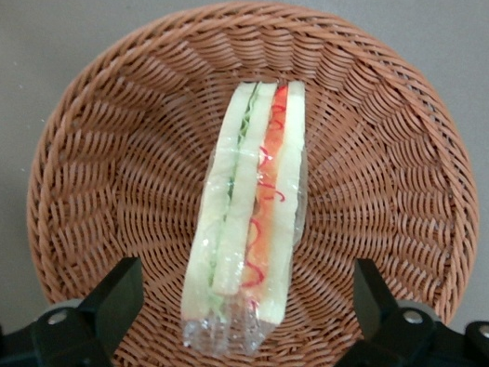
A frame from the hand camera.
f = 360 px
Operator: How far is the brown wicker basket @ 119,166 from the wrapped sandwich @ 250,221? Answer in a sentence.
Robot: Measured point to point, the brown wicker basket @ 119,166 and the wrapped sandwich @ 250,221 are 5.6 inches apart.
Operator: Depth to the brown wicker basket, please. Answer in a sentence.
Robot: Relative to the camera, the brown wicker basket sits at a depth of 10.7 inches.
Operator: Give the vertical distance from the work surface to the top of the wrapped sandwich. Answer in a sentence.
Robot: The top of the wrapped sandwich is 5.2 inches above the work surface.
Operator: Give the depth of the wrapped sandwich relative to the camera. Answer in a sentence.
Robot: The distance from the camera to the wrapped sandwich is 7.1 inches.
